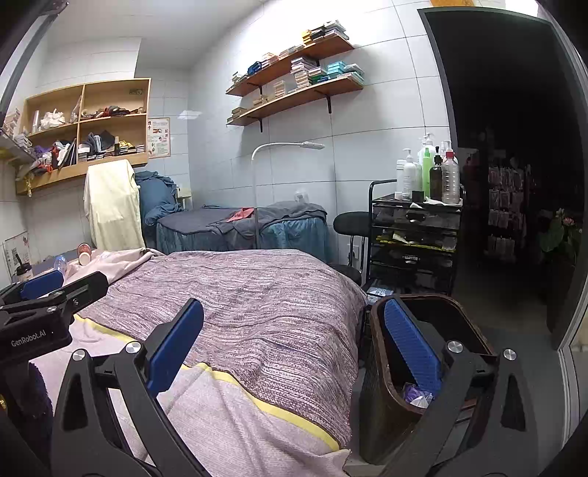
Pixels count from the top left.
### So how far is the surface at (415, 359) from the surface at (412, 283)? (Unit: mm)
788

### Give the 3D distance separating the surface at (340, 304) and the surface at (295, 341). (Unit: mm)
132

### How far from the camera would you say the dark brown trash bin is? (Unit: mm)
351

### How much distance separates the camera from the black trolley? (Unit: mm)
696

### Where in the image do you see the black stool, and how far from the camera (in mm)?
(353, 222), 1163mm

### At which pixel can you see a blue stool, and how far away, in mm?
not in this picture

